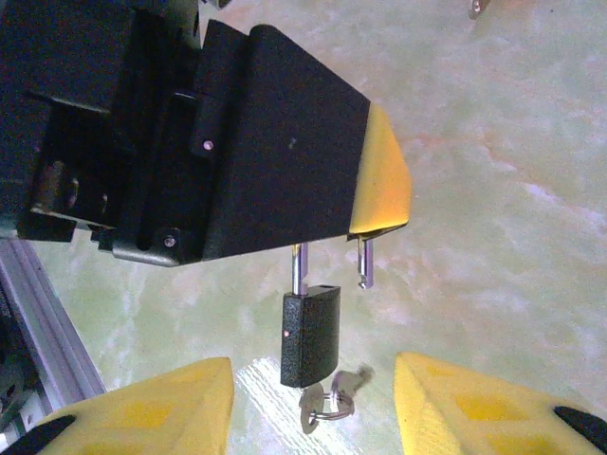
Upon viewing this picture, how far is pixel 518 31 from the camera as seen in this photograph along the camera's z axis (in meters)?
0.20

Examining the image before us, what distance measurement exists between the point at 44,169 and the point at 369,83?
20.9 centimetres

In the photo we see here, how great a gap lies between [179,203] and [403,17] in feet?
0.71

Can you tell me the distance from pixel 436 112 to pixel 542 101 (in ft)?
0.17

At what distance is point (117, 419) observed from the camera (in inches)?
2.46

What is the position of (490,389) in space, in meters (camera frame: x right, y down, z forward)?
(0.035, 0.031, 0.070)

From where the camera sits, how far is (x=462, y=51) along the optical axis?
0.21 m

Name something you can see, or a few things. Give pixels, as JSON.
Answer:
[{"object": "black padlock", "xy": [310, 334]}, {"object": "shackle", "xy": [298, 270]}]

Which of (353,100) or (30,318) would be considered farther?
(30,318)

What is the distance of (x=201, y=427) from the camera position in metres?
0.07

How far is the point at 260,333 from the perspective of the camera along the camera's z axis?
0.22 meters

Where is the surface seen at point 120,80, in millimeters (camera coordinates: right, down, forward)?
(-31, -25, 61)

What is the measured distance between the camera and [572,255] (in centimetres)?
16.0

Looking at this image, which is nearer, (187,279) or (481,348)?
(481,348)

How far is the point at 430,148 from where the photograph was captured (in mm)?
203

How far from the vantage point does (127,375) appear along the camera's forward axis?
0.825ft

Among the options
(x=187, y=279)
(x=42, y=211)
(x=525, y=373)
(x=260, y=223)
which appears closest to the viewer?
(x=42, y=211)

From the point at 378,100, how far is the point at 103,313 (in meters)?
0.25
